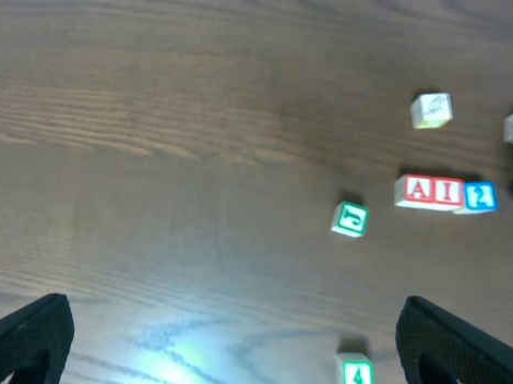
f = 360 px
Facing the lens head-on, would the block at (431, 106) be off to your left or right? Left
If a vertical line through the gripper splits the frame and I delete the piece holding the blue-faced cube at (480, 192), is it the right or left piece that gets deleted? Right
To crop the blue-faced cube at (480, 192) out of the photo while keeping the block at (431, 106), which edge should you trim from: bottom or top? Bottom
